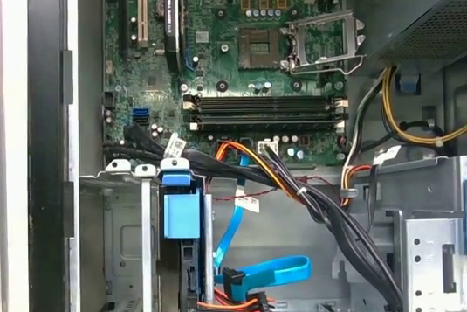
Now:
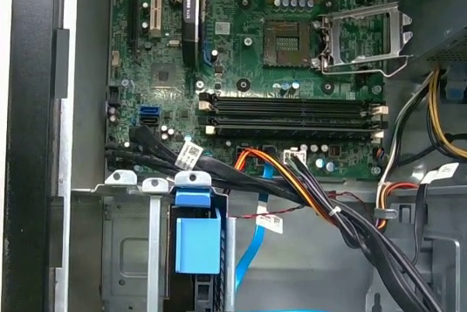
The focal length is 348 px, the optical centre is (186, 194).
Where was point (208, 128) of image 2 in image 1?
[192, 124]
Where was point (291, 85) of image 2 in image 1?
[264, 84]
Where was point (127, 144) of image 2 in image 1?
[122, 142]
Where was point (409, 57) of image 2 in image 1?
[364, 56]
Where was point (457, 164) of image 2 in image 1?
[400, 147]
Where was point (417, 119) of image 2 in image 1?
[376, 110]
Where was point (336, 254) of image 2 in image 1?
[309, 232]
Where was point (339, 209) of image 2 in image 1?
[304, 189]
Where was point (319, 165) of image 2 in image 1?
[290, 154]
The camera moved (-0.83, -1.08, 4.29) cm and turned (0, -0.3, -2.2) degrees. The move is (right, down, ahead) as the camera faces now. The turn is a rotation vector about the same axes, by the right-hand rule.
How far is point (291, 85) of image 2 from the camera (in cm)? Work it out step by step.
Same point in image 1: (264, 84)
Lens distortion: small
Corrected for the turn = (264, 84) rotated by (0, 0.3, 2.2) degrees = (270, 87)
Shift in x = 270 - 291 = -21 px
Pixels from centre = 270 - 186 = 84 px
Depth = (focal length · move right - pixels from centre · move ahead) / shift = (348 · (-0.83) - 84 · 4.29) / (-21) = (-288.84 - 360.36) / (-21) = -649.2 / (-21) = 30.9 cm
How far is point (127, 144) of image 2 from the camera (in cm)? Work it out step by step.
Same point in image 1: (122, 142)
Lens distortion: small
Corrected for the turn = (122, 142) rotated by (0, 0.3, 2.2) degrees = (126, 140)
Shift in y = 140 - 144 = -4 px, too small to triangulate
Depth ≈ 29.8 cm
